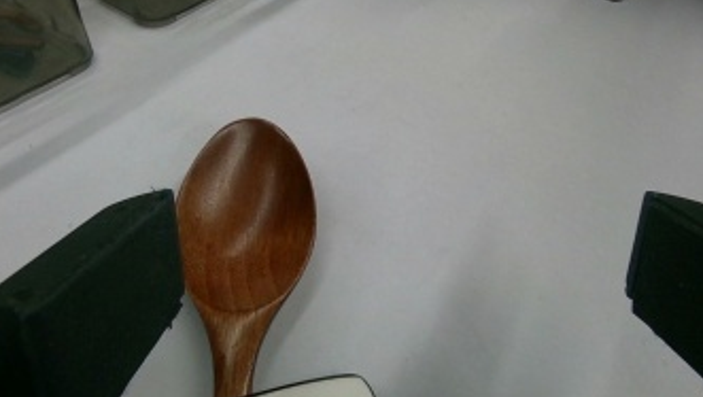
- further back: the wooden spoon at (x=243, y=230) or pixel (x=457, y=37): pixel (x=457, y=37)
- est. distance the wooden spoon at (x=243, y=230) to pixel (x=508, y=168) (centimeters): 11.0
- farther item, pixel (x=508, y=168) vs pixel (x=336, y=391): pixel (x=508, y=168)
- dist pixel (x=251, y=7) to pixel (x=209, y=32) (centimeters): 3.1
- pixel (x=86, y=139) or pixel (x=209, y=32) farther away: pixel (x=209, y=32)
- camera-to-pixel (x=500, y=92) distance (centimeters): 21.7
